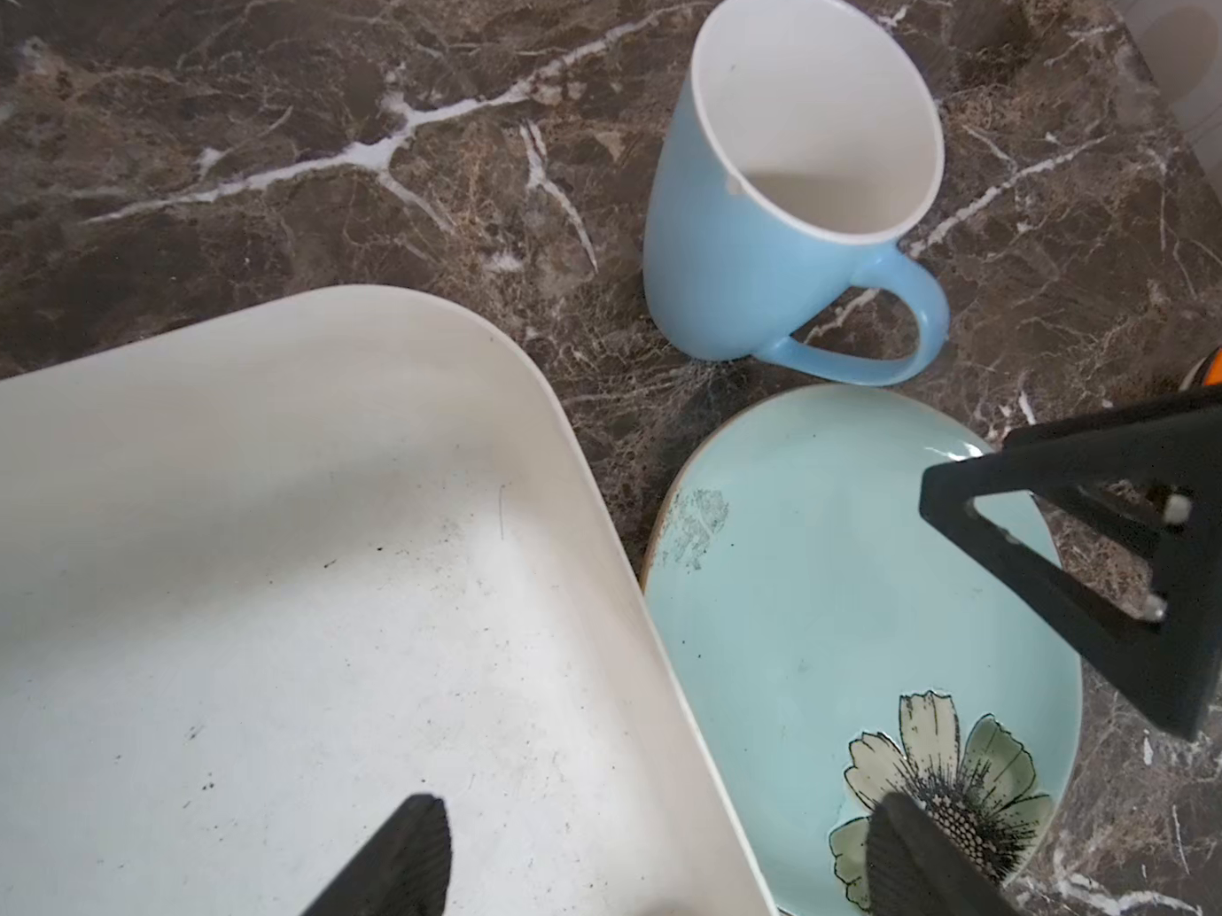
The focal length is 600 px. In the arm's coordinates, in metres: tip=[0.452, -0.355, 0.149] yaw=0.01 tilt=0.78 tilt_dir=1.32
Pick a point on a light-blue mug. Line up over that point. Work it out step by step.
Light-blue mug: at (737, 183)
Spot straight below the gripper: (560, 745)
Error right in the picture: about 0.029 m
Error up in the picture: about 0.142 m
Picture right, in the arm's axes = (cos(yaw), sin(yaw)) = (cos(0.01), sin(0.01)) = (1.000, 0.010)
Picture up, in the arm's axes = (-sin(yaw), cos(yaw)) = (-0.010, 1.000)
Move = error right * picture right + error up * picture up = 0.029 * (1.000, 0.010) + 0.142 * (-0.010, 1.000) = (0.028, 0.142) m
Goal = tip + move = (0.452, -0.355) + (0.028, 0.142) = (0.480, -0.213) m
Distance to move = sqrt(0.028^2 + 0.142^2) = 0.145 m
Lined up to begin with (within 0.02 m)? 0.145 >= 0.02, so no
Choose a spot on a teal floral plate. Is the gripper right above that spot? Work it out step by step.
Teal floral plate: at (867, 671)
Spot straight below the gripper: (560, 745)
Error right in the picture: about 0.125 m
Error up in the picture: about 0.024 m
Picture right, in the arm's axes = (cos(yaw), sin(yaw)) = (cos(0.01), sin(0.01)) = (1.000, 0.010)
Picture up, in the arm's axes = (-sin(yaw), cos(yaw)) = (-0.010, 1.000)
Move = error right * picture right + error up * picture up = 0.125 * (1.000, 0.010) + 0.024 * (-0.010, 1.000) = (0.125, 0.025) m
Goal = tip + move = (0.452, -0.355) + (0.125, 0.025) = (0.577, -0.330) m
Distance to move = sqrt(0.125^2 + 0.025^2) = 0.127 m
Lined up (within 0.02 m)? 0.127 >= 0.02, so no
